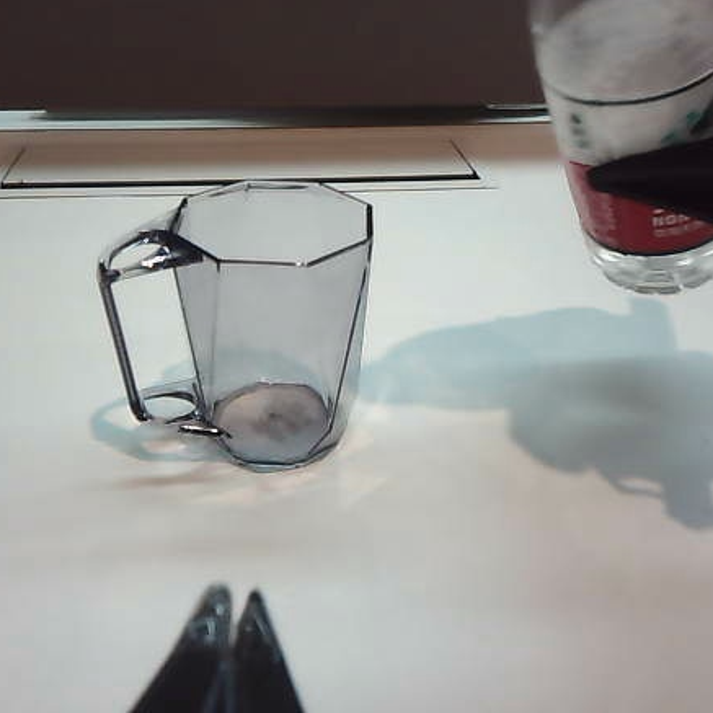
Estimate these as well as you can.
Seen from the wrist camera, the bottle at (674, 92) sits off the gripper axis vertically, at 2.7 cm up.
To grasp the bottle at (674, 92), the jaws have to slide right.
The fingertips would draw even with the mug at (283, 385) after a forward move of 17.7 cm.
Looking down the gripper's axis, the fingertips are behind the bottle at (674, 92) by 18.8 cm.
